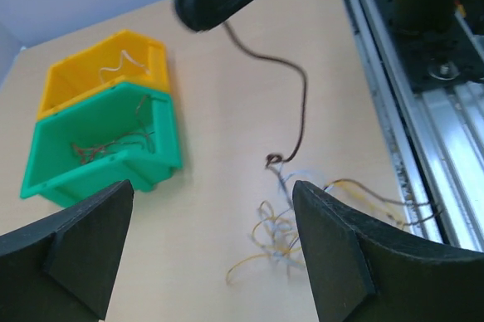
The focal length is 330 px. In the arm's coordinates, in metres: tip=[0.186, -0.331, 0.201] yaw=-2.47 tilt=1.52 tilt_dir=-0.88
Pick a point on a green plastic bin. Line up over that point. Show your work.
Green plastic bin: pixel (129, 109)
Where the gripper would land: (296, 283)
Offset right in the picture ~ -0.185 m
Offset up in the picture ~ 0.228 m
Picture right, in the arm's axes = (cos(yaw), sin(yaw)) = (cos(-2.47), sin(-2.47)) = (-0.783, -0.622)
Picture up, in the arm's axes = (-sin(yaw), cos(yaw)) = (0.622, -0.783)
Move = offset right * picture right + offset up * picture up = -0.185 * (-0.783, -0.622) + 0.228 * (0.622, -0.783) = (0.287, -0.063) m
New position = tip + move = (0.186, -0.331) + (0.287, -0.063) = (0.473, -0.394) m
Length of the move = sqrt(0.287**2 + (-0.063)**2) = 0.294 m
Lined up already (within 0.02 m)? 0.294 >= 0.02, so no
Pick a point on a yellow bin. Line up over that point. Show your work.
Yellow bin: pixel (131, 57)
Where the gripper would land: (296, 283)
Offset right in the picture ~ -0.200 m
Offset up in the picture ~ 0.338 m
Picture right, in the arm's axes = (cos(yaw), sin(yaw)) = (cos(-2.47), sin(-2.47)) = (-0.783, -0.622)
Picture up, in the arm's axes = (-sin(yaw), cos(yaw)) = (0.622, -0.783)
Move = offset right * picture right + offset up * picture up = -0.200 * (-0.783, -0.622) + 0.338 * (0.622, -0.783) = (0.367, -0.140) m
New position = tip + move = (0.186, -0.331) + (0.367, -0.140) = (0.553, -0.471) m
Length of the move = sqrt(0.367**2 + (-0.140)**2) = 0.393 m
Lined up already (within 0.02 m)? 0.393 >= 0.02, so no
